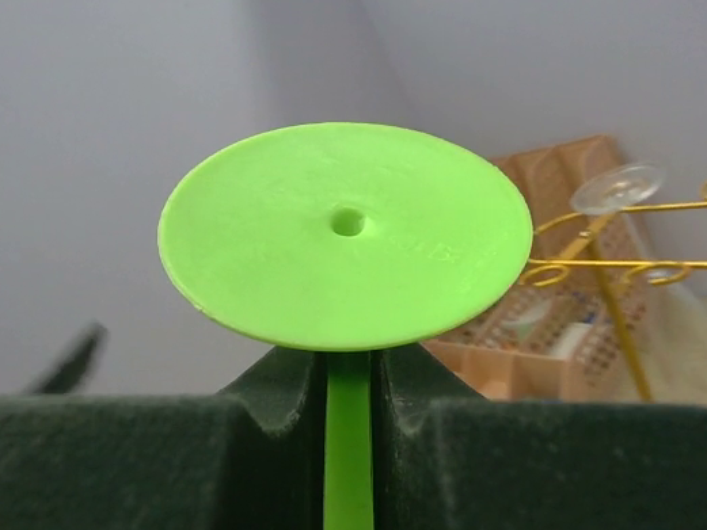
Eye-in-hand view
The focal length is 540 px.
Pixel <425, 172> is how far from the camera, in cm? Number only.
11.9
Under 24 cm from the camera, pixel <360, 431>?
yes
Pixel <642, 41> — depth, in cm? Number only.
63.4
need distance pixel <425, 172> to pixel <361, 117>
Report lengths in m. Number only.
0.811
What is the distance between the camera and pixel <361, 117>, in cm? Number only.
89.7
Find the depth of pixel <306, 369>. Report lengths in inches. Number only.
3.6
